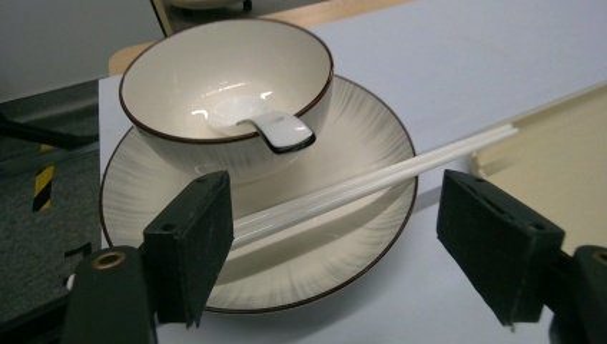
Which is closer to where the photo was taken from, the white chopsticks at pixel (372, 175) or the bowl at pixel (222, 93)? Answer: Closer: the white chopsticks
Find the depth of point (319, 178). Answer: Roughly 8 in from the viewpoint.
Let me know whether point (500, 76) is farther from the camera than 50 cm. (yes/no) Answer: No.
